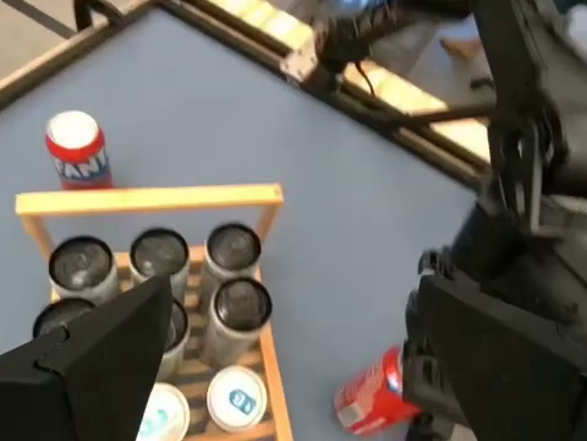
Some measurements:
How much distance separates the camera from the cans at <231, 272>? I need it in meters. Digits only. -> 0.366
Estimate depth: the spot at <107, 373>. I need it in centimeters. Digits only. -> 6.8
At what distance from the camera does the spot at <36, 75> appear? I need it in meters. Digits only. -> 0.601
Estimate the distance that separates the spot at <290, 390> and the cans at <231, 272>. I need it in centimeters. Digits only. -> 19.8
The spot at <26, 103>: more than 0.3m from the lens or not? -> Yes
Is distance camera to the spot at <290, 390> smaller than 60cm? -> Yes
